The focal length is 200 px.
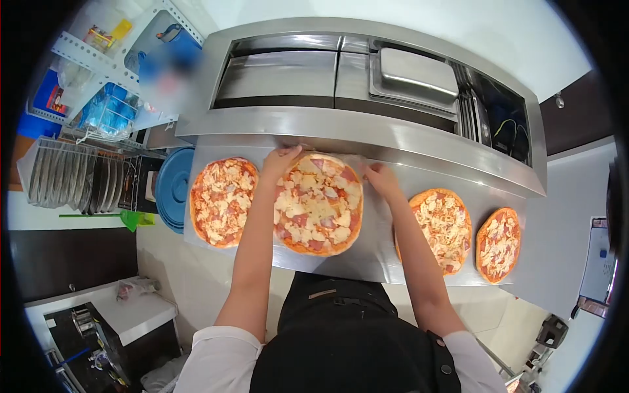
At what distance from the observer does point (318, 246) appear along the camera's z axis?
48.2 centimetres

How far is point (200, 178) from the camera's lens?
1.735 ft

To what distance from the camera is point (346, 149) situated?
48.0cm

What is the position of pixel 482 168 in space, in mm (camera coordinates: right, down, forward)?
(459, -111, 408)

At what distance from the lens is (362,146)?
0.47m

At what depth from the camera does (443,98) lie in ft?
1.28

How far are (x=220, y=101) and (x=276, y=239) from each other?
1.486 feet

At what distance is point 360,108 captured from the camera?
48.6cm

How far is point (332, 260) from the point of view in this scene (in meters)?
0.51

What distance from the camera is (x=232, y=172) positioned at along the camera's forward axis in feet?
1.72

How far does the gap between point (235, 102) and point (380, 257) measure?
1.976 ft

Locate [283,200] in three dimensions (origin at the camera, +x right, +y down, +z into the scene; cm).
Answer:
(-8.3, -2.0, 50.2)

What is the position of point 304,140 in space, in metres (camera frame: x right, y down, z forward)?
(-0.030, -0.163, 0.466)

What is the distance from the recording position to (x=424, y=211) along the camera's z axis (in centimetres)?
46.8

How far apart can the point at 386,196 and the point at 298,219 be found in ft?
0.74

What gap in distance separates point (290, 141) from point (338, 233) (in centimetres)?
25.4

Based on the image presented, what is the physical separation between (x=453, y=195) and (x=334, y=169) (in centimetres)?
33.3
